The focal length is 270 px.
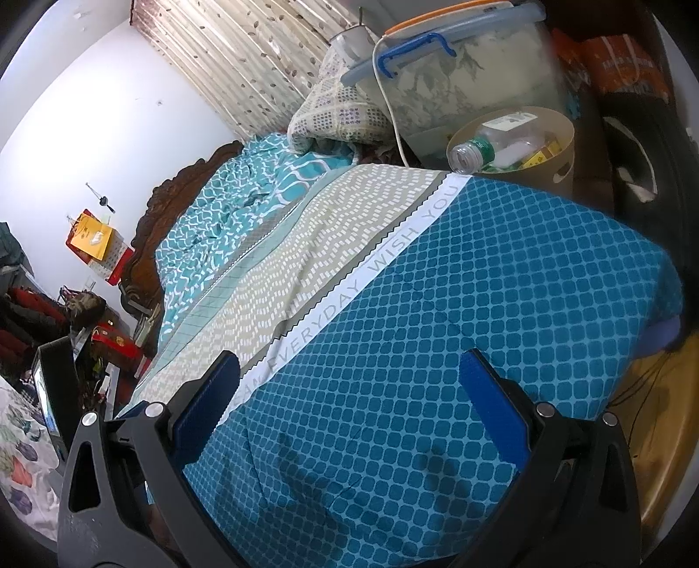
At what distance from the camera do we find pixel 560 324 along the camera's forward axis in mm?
136

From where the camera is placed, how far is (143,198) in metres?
1.76

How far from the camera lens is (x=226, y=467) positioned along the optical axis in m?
0.23

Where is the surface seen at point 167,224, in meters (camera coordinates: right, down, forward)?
(-1.551, -0.476, 1.887)

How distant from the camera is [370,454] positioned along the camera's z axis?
6.52 inches

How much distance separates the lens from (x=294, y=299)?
0.35 m

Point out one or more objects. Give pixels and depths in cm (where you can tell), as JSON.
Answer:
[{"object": "plastic bottle", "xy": [476, 153], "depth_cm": 28.3}, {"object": "beige bin", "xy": [553, 149]}]

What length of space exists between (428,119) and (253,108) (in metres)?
1.89

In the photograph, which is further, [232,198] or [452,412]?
[232,198]

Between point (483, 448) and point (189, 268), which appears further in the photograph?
point (189, 268)

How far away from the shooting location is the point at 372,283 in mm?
282

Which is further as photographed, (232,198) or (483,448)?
(232,198)

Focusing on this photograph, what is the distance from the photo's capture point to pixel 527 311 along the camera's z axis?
0.519 ft

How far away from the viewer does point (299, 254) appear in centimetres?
45.3

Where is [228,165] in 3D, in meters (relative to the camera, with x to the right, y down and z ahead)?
(-1.043, -0.993, 2.017)

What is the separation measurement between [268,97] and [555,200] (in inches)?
77.46

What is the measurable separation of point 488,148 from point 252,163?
1.96 m

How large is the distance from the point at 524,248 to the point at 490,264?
0.03 m
